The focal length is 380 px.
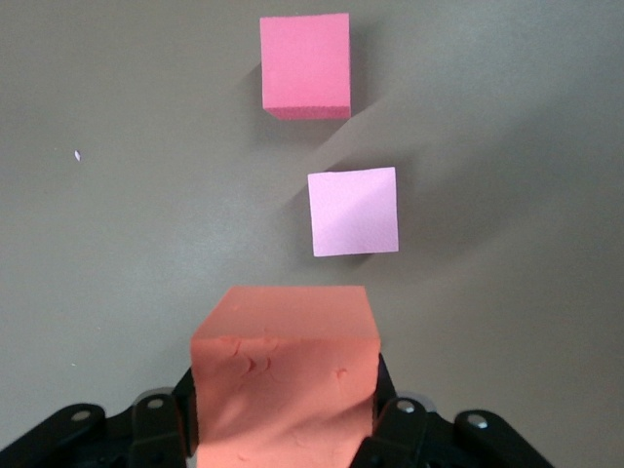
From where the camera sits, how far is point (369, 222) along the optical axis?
0.870ft

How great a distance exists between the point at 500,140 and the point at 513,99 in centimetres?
3.3

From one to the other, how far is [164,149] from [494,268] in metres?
0.306

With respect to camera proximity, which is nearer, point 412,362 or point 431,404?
point 431,404

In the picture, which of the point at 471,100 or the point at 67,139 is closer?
the point at 471,100

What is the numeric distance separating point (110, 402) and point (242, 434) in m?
0.331

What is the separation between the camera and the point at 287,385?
0.398 ft

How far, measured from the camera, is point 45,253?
0.359 m

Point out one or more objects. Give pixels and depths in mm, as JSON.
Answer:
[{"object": "orange block", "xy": [283, 370], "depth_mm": 121}, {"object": "light pink block", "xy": [353, 211], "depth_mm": 265}, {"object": "deep pink block", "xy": [305, 65], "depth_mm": 253}]

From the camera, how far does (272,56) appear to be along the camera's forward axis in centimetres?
25.4

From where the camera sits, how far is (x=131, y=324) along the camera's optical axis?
36.3 cm

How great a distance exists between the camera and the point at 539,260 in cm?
31.8

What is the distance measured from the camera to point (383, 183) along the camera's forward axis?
10.25 inches

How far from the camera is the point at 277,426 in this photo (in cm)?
12.3

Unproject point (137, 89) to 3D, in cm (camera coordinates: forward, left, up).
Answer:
(32.5, 15.4, 12.9)

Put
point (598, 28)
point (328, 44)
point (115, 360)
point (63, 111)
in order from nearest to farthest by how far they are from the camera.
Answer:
point (328, 44) → point (598, 28) → point (63, 111) → point (115, 360)

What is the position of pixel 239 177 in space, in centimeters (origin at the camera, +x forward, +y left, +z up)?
(33.0, 6.6, 5.3)

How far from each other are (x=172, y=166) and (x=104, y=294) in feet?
0.468
